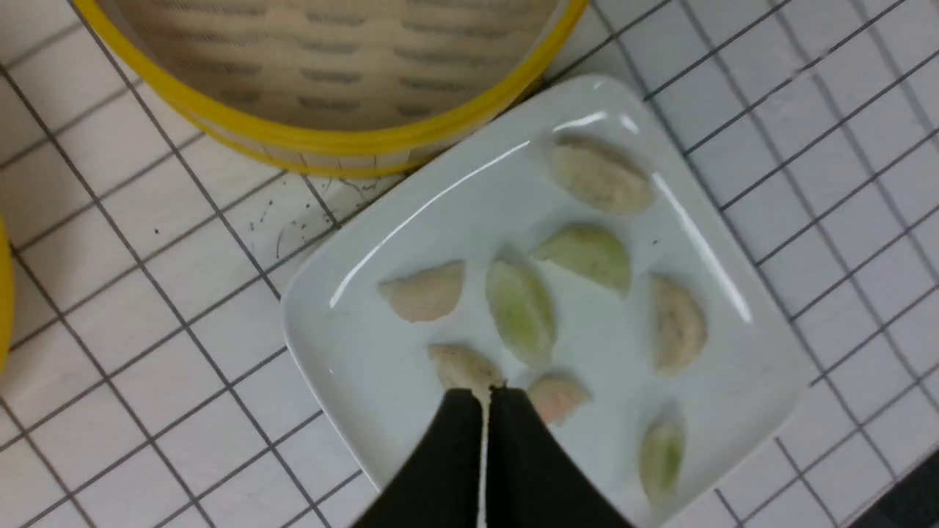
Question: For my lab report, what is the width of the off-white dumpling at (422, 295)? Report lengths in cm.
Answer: 2.7 centimeters

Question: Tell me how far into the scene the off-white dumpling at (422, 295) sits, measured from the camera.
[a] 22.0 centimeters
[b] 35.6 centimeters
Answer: [b] 35.6 centimeters

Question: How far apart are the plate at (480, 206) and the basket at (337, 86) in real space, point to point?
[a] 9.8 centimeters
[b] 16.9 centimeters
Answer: [a] 9.8 centimeters

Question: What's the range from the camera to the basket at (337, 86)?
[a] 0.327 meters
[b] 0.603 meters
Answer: [a] 0.327 meters

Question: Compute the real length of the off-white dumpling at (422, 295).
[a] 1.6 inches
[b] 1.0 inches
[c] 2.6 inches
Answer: [a] 1.6 inches

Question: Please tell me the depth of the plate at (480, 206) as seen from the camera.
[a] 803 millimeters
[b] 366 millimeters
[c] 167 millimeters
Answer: [b] 366 millimeters

